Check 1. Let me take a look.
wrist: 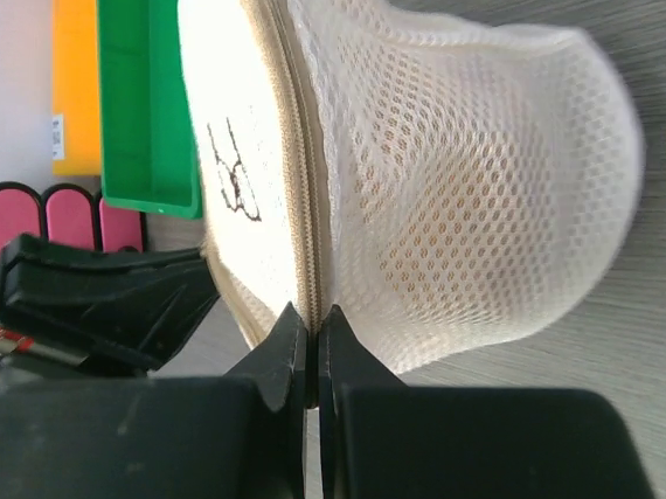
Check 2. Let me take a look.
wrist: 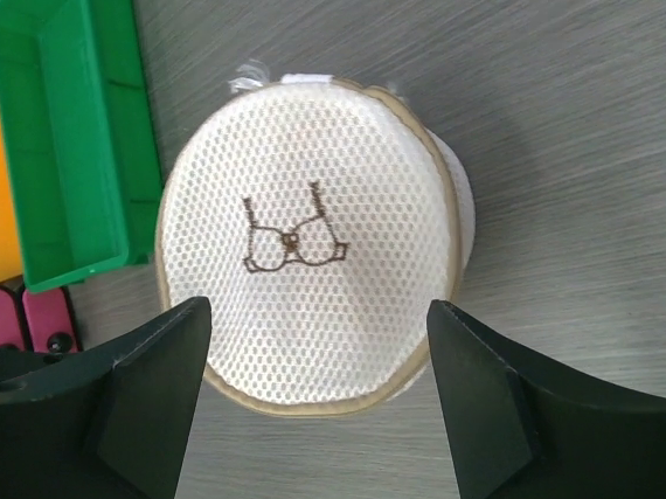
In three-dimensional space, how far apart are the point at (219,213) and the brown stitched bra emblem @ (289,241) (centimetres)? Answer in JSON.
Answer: {"estimate_cm": 4.2}
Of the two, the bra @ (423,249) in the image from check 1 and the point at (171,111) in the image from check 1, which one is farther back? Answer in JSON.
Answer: {"estimate": "point at (171,111) in the image from check 1"}
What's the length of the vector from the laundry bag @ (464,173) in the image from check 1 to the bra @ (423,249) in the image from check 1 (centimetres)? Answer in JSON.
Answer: {"estimate_cm": 2.9}
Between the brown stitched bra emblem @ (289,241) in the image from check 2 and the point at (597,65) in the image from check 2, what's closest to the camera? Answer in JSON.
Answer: {"estimate": "brown stitched bra emblem @ (289,241) in the image from check 2"}
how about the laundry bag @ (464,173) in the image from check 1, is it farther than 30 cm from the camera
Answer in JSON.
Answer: {"estimate": false}
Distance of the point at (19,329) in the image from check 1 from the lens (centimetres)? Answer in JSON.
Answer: {"estimate_cm": 21.2}
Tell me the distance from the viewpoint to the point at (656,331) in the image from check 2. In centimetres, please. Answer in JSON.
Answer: {"estimate_cm": 24.7}
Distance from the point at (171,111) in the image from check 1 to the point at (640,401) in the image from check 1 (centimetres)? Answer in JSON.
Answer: {"estimate_cm": 51.7}
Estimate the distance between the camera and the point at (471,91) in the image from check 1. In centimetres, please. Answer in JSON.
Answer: {"estimate_cm": 15.9}
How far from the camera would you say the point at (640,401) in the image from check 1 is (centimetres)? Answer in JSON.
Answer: {"estimate_cm": 21.6}
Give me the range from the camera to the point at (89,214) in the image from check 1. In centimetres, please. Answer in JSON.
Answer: {"estimate_cm": 56.1}
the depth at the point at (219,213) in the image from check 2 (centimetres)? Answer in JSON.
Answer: {"estimate_cm": 23.2}
